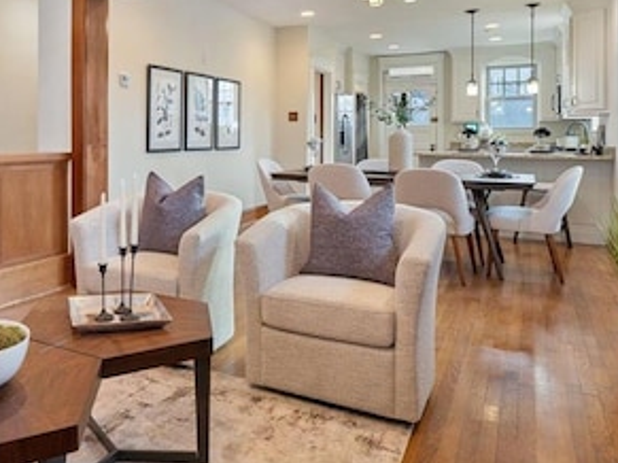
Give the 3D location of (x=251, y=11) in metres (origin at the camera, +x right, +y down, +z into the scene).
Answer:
(-0.73, -2.74, 7.11)

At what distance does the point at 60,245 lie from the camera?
4.21 m

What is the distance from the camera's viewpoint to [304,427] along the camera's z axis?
2.47m

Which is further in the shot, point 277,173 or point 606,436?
point 277,173

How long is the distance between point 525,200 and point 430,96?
16.8 ft

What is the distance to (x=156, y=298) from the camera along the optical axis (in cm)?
232

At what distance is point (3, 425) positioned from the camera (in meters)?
1.28

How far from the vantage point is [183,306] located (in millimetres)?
2332

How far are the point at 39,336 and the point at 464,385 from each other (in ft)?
6.42

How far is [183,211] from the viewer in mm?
3294

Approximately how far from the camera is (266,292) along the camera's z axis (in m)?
2.72

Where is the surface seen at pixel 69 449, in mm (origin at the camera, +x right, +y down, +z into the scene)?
(-553, 497, 1327)

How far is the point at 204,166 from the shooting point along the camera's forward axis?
21.7 feet

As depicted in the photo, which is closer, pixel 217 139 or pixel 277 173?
pixel 277 173

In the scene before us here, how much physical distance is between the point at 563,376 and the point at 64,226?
10.5 ft

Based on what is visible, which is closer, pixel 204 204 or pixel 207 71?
pixel 204 204

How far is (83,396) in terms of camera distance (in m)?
1.49

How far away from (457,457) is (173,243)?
1688mm

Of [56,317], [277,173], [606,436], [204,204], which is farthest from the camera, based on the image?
[277,173]

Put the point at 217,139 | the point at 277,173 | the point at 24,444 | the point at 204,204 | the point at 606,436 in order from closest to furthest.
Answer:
the point at 24,444
the point at 606,436
the point at 204,204
the point at 277,173
the point at 217,139

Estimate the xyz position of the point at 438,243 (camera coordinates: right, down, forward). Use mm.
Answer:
(490, 30, 2646)

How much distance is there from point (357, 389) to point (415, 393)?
0.22m

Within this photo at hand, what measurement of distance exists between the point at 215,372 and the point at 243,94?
508 cm
